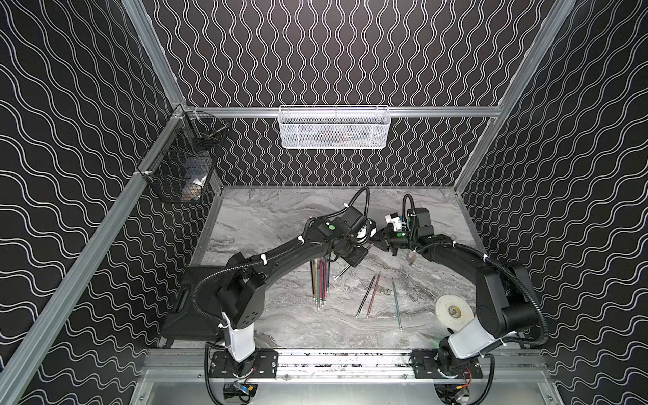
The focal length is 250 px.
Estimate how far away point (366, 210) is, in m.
0.752
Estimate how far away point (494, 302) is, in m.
0.466
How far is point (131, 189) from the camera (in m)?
0.679
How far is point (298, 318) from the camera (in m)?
0.850
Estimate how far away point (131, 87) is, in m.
0.712
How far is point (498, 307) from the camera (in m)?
0.465
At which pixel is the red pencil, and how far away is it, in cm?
(379, 275), 94.9 cm
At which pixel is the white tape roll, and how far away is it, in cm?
(453, 311), 86.3 cm
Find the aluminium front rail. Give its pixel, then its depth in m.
(182, 366), 0.778 m
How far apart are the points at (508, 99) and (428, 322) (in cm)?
83.2
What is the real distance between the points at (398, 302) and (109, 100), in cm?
103.6
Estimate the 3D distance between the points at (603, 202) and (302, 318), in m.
0.867
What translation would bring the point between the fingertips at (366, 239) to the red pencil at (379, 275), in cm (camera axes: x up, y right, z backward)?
-14.1, 6.1, -6.2
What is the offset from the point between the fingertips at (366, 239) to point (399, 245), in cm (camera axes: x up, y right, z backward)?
-0.9, 9.0, 8.7
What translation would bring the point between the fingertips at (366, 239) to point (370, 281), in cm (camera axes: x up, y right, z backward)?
-15.9, 2.3, -4.2
